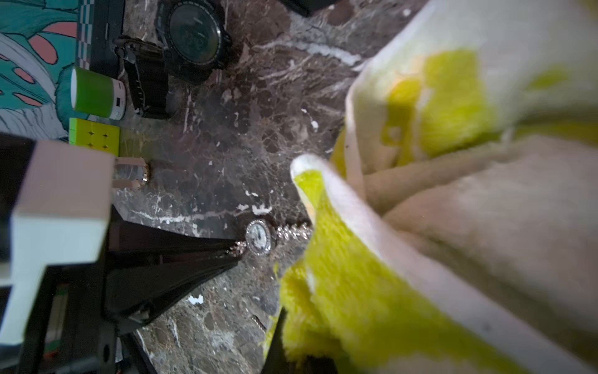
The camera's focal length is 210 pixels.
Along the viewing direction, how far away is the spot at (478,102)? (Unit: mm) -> approx. 70 mm
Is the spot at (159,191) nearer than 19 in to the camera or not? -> yep
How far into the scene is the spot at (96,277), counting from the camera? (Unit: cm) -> approx. 11.0 cm
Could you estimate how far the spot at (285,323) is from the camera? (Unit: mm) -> approx. 68 mm
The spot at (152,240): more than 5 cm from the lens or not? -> yep
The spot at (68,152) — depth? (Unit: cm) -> approx. 7.0 cm
